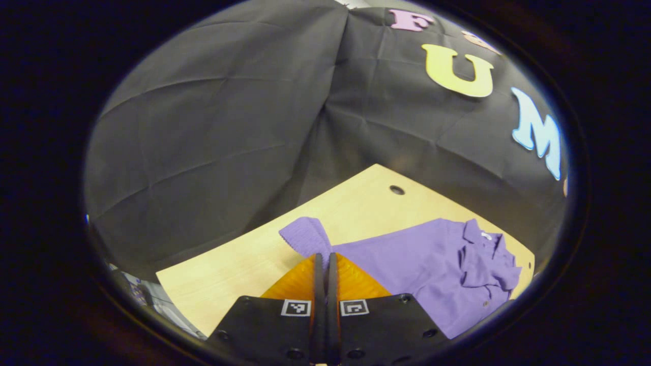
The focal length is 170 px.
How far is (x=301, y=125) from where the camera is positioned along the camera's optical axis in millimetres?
855

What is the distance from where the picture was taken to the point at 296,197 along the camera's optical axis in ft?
3.693

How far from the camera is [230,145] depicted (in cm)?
58.5

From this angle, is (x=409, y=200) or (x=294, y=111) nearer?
(x=409, y=200)

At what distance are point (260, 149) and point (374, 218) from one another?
61.9 centimetres

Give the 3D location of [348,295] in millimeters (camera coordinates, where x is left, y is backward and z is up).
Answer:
(-14, -75, -72)

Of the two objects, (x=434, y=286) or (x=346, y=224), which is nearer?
(x=434, y=286)

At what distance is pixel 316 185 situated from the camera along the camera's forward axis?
1.132 metres

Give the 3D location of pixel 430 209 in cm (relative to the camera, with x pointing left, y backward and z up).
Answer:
(-36.7, -47.9, -8.8)

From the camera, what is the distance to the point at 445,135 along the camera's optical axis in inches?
19.86

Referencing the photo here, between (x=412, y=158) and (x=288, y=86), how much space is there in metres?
0.707

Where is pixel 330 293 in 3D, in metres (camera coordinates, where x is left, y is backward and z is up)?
(-0.004, -0.078, -0.072)

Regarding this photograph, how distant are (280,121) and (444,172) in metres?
0.807

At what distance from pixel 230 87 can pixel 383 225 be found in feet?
2.492

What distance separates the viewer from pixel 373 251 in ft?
0.994

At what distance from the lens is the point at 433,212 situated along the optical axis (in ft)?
1.524

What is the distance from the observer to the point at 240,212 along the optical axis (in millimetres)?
783

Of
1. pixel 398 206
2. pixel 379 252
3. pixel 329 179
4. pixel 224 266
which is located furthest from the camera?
pixel 329 179

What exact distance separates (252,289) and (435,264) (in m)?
0.365

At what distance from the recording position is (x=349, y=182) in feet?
1.826

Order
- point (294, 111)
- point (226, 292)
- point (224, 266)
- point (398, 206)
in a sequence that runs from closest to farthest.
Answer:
point (226, 292)
point (224, 266)
point (398, 206)
point (294, 111)

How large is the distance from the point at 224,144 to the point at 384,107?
0.745 metres

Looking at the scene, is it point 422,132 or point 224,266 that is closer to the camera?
point 224,266
